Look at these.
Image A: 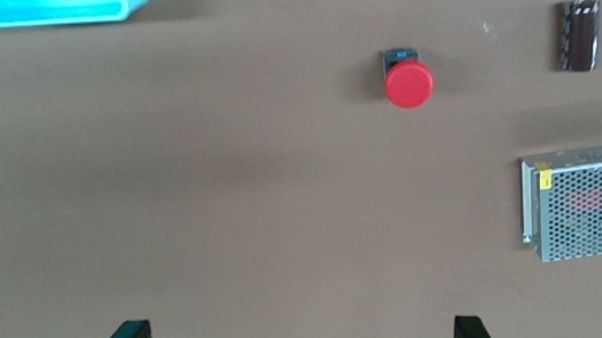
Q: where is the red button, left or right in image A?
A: right
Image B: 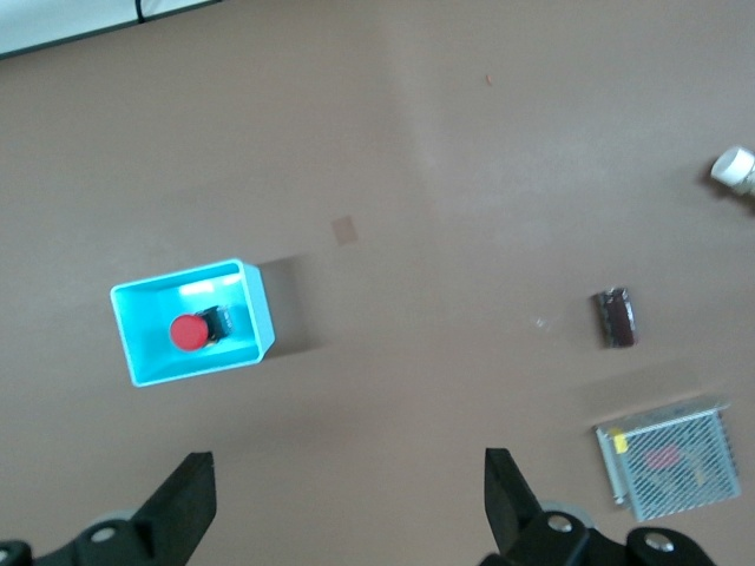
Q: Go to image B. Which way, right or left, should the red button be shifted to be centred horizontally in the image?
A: right
